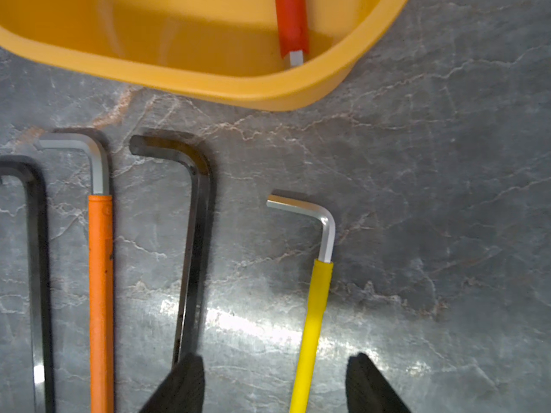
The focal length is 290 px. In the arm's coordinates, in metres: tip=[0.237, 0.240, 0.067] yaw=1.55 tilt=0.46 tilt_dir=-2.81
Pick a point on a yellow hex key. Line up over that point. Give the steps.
Yellow hex key: at (308, 336)
Spot straight below the gripper: (289, 308)
Error right in the picture ≈ 0.010 m
Error up in the picture ≈ -0.010 m
Picture right, in the arm's axes = (cos(yaw), sin(yaw)) = (cos(1.55), sin(1.55)) = (0.021, 1.000)
Picture up, in the arm's axes = (-sin(yaw), cos(yaw)) = (-1.000, 0.021)
Move = error right × picture right + error up × picture up = 0.010 × (0.021, 1.000) + (-0.010) × (-1.000, 0.021) = (0.010, 0.010) m
Target = tip + move = (0.237, 0.240) + (0.010, 0.010) = (0.247, 0.250) m
Length of the move = √(0.010² + 0.010²) = 0.014 m
Lined up already (within 0.02 m)? 0.014 < 0.02, so yes
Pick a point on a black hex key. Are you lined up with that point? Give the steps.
Black hex key: at (197, 247)
Spot straight below the gripper: (289, 308)
Error right in the picture ≈ -0.047 m
Error up in the picture ≈ 0.030 m
Picture right, in the arm's axes = (cos(yaw), sin(yaw)) = (cos(1.55), sin(1.55)) = (0.021, 1.000)
Picture up, in the arm's axes = (-sin(yaw), cos(yaw)) = (-1.000, 0.021)
Move = error right × picture right + error up × picture up = -0.047 × (0.021, 1.000) + 0.030 × (-1.000, 0.021) = (-0.031, -0.046) m
Target = tip + move = (0.237, 0.240) + (-0.031, -0.046) = (0.206, 0.194) m
Length of the move = √((-0.031)² + (-0.046)²) = 0.055 m
Lined up (within 0.02 m)? 0.055 ≥ 0.02, so no
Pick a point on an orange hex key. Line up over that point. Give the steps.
Orange hex key: at (101, 292)
Spot straight below the gripper: (289, 308)
Error right in the picture ≈ -0.103 m
Error up in the picture ≈ 0.005 m
Picture right, in the arm's axes = (cos(yaw), sin(yaw)) = (cos(1.55), sin(1.55)) = (0.021, 1.000)
Picture up, in the arm's axes = (-sin(yaw), cos(yaw)) = (-1.000, 0.021)
Move = error right × picture right + error up × picture up = -0.103 × (0.021, 1.000) + 0.005 × (-1.000, 0.021) = (-0.007, -0.103) m
Target = tip + move = (0.237, 0.240) + (-0.007, -0.103) = (0.230, 0.137) m
Length of the move = √((-0.007)² + (-0.103)²) = 0.103 m
Lined up already (within 0.02 m)? 0.103 ≥ 0.02, so no
